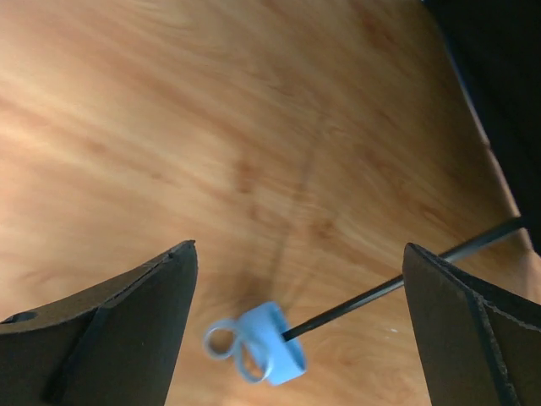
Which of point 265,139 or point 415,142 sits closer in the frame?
point 265,139

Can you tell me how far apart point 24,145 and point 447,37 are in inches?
23.66

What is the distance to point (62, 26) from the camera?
0.232 m

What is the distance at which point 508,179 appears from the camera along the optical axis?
1.883 feet

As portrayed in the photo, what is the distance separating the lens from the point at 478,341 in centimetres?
8.1

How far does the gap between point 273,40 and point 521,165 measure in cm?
45.4

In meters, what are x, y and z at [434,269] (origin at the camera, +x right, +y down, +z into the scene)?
(0.051, 0.021, 0.110)

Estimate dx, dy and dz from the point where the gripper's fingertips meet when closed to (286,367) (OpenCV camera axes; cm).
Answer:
(-0.1, 8.4, 7.8)

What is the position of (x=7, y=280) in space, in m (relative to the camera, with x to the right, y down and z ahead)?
(-0.128, 0.038, 0.188)

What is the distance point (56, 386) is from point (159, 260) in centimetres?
5.6

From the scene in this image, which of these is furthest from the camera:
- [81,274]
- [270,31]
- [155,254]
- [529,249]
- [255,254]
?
[529,249]

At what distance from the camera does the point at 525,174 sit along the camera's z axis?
0.543 metres

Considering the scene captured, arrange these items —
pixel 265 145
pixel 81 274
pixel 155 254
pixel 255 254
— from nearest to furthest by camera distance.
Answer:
pixel 81 274 → pixel 155 254 → pixel 255 254 → pixel 265 145

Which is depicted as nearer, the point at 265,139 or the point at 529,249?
the point at 265,139

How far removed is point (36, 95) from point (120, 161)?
5.5 cm

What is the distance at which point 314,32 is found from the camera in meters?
0.377

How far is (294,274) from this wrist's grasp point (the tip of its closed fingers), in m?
0.145

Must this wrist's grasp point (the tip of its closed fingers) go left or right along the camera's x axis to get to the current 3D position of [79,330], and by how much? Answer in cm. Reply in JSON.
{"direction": "left", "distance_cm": 4.8}

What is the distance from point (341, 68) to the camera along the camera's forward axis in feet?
1.280

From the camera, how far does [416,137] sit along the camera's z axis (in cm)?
45.0

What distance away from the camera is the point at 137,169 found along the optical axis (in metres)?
0.238

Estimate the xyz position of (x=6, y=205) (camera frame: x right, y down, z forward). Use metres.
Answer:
(-0.132, 0.002, 0.195)

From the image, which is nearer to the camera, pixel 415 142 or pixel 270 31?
pixel 270 31

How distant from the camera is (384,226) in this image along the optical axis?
36.9 centimetres

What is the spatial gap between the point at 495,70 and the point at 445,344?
22.09 inches

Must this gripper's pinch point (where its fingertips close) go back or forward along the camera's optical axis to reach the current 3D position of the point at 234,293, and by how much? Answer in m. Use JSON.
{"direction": "forward", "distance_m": 0.107}

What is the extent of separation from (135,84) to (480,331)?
24.4 centimetres
